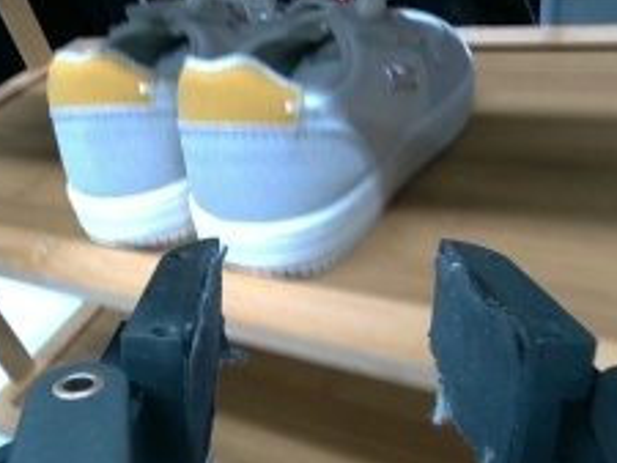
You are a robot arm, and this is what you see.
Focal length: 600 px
The vector from the sneakers at [245, 127] to the spot at pixel [500, 398] has a length of 111mm.
The distance from the camera to the sneakers at [245, 127] is 168mm.
Measured from the camera, the closer of the spot at pixel [116, 135] and the spot at pixel [245, 67] is the spot at pixel [245, 67].
